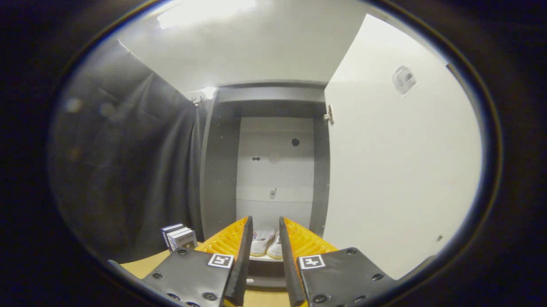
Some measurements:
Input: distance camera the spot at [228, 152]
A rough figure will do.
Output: Somewhere near 54 centimeters.
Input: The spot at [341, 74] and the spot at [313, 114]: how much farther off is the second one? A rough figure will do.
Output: Something like 30 centimeters.
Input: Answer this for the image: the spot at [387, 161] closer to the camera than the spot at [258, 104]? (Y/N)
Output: Y
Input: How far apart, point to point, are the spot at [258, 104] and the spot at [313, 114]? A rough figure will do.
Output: Roughly 25 centimeters.
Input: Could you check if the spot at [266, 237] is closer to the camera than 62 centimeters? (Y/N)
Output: Y
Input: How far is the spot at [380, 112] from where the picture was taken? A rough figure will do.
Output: Somewhere near 18 centimeters.
